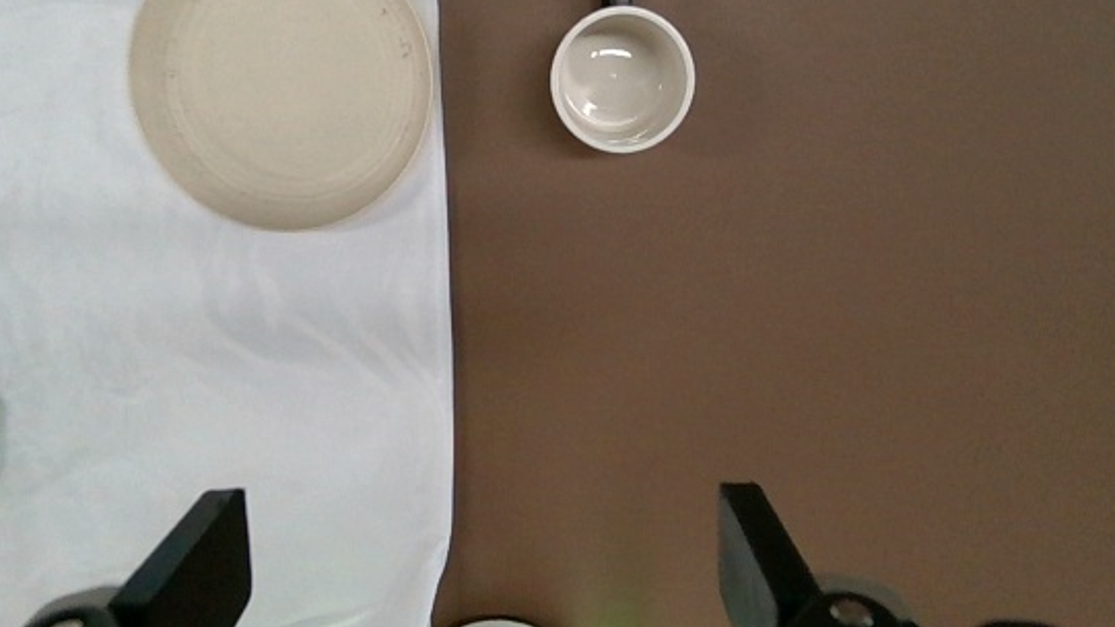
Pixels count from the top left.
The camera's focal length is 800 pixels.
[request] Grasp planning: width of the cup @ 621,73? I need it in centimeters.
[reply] 10.1
